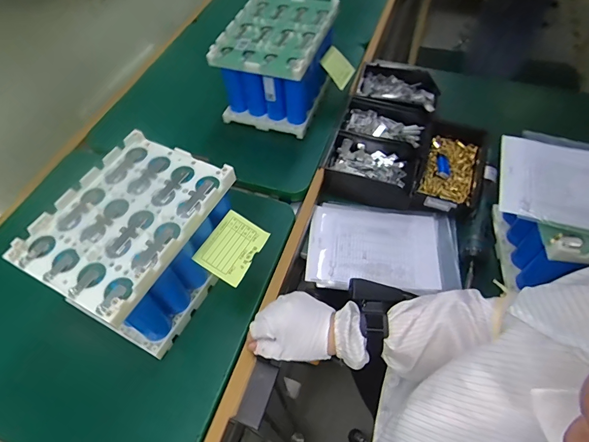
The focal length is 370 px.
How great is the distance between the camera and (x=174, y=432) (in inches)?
18.35

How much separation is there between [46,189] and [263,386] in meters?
0.57

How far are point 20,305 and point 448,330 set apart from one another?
2.246 ft

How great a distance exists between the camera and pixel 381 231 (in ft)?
2.15

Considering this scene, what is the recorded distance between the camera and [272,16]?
0.72 metres

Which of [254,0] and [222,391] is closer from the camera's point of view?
[222,391]

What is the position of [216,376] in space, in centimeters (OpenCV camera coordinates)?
(-10.6, 21.1, 50.3)

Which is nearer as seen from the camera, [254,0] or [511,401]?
[511,401]

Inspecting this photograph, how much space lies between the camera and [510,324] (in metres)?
0.30

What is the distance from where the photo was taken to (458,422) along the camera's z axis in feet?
0.99

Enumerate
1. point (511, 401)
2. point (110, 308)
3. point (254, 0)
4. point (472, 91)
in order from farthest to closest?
point (472, 91) > point (254, 0) > point (110, 308) > point (511, 401)

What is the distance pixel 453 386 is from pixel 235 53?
61.3cm

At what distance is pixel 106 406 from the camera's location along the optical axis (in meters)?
0.49

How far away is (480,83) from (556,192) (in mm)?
473

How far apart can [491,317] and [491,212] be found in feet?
0.88

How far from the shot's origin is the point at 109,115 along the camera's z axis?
1080 millimetres

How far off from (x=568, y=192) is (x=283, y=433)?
1.03 metres

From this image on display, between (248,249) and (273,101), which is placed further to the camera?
(273,101)

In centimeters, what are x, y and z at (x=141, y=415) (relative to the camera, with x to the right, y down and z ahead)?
(-19.9, 25.3, 48.0)

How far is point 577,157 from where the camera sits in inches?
20.67

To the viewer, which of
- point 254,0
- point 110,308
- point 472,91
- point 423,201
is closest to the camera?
point 110,308

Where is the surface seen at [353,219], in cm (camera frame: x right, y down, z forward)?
(10.7, -0.3, 67.6)

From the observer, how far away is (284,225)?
63.5cm
